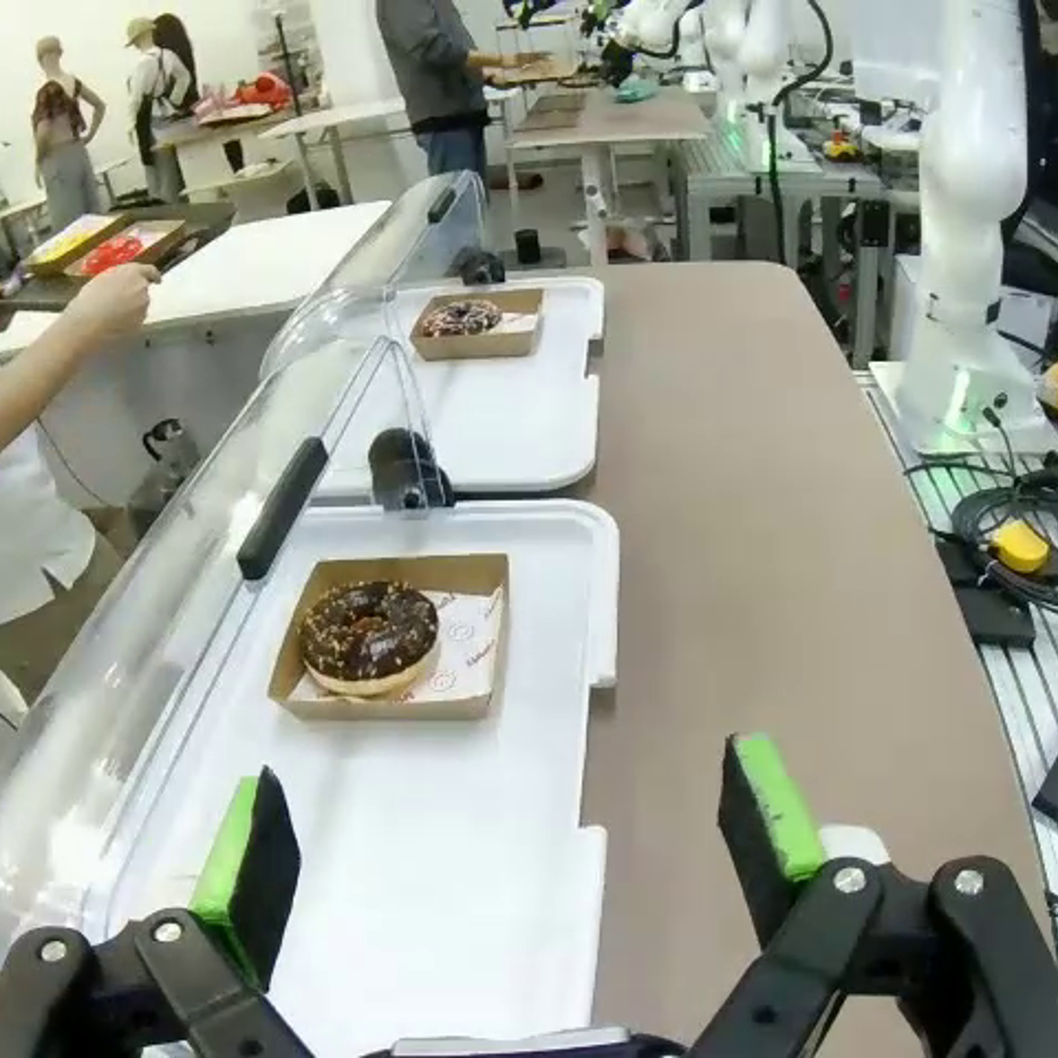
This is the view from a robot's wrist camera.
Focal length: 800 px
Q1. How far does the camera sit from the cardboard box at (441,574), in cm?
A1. I'd estimate 57 cm.

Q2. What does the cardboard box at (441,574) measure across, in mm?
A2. Best guess: 147 mm.

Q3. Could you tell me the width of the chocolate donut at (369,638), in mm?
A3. That'd be about 88 mm.

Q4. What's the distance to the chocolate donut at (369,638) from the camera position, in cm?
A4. Approximately 51 cm.

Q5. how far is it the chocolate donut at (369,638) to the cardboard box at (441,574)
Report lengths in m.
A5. Straight line: 0.09 m.

